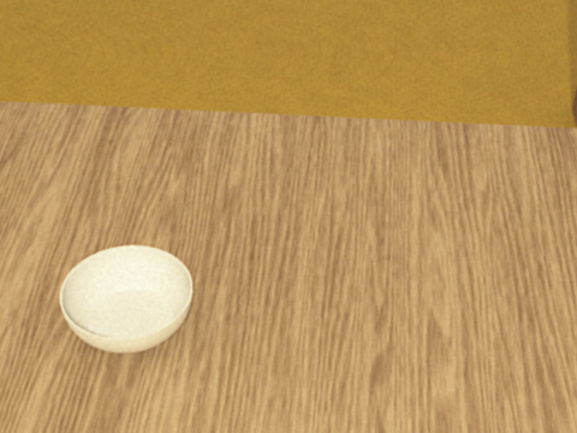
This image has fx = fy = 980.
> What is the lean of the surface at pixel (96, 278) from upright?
Approximately 30 deg.
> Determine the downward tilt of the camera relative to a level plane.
Approximately 41 deg.
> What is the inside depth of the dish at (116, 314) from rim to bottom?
Approximately 0.03 meters.
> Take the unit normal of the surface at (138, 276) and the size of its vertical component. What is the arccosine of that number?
Approximately 52 deg.
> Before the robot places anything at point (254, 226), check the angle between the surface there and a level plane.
Approximately 0 deg.
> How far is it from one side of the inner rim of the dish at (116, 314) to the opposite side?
Approximately 0.08 meters.
